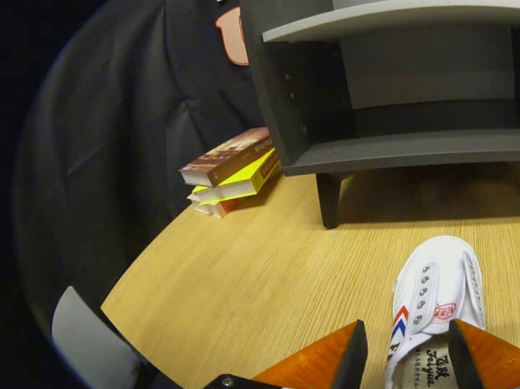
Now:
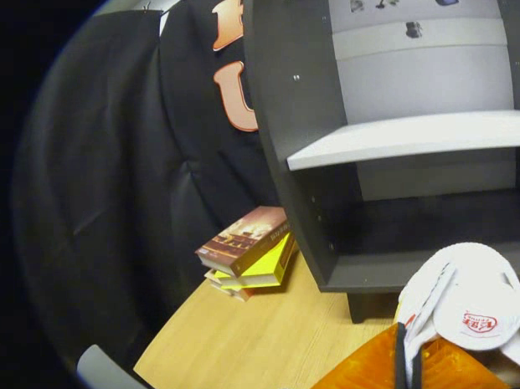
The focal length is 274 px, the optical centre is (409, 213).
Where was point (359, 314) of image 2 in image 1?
[333, 218]
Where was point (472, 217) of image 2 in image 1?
[468, 113]
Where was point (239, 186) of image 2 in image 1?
[235, 118]
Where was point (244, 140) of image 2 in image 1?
[241, 75]
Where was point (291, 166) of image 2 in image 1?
[265, 38]
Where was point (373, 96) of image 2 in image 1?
hidden
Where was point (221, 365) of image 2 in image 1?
[182, 282]
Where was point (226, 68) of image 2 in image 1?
[227, 13]
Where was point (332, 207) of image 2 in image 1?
[310, 97]
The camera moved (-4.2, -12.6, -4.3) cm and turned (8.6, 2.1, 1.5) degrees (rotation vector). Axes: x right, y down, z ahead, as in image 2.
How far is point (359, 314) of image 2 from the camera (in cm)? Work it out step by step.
Match in image 1: (333, 218)
Lens distortion: too large to triangulate
Depth by eye: about 41.3 cm
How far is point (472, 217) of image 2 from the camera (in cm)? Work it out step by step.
Match in image 1: (468, 113)
Lens distortion: too large to triangulate
Depth by eye: about 47.4 cm
